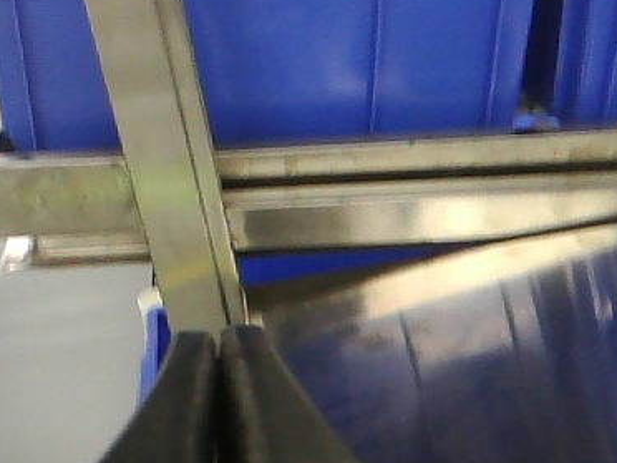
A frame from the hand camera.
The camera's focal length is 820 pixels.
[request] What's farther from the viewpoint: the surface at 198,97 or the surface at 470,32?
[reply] The surface at 470,32
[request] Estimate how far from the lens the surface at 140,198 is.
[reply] Roughly 61.5 cm
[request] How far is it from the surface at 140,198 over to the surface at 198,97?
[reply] Roughly 9.2 cm
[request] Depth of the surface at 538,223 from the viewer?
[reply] Roughly 67.9 cm
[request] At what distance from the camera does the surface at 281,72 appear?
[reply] Roughly 67.6 cm
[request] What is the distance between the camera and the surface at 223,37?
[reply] Roughly 65.0 cm
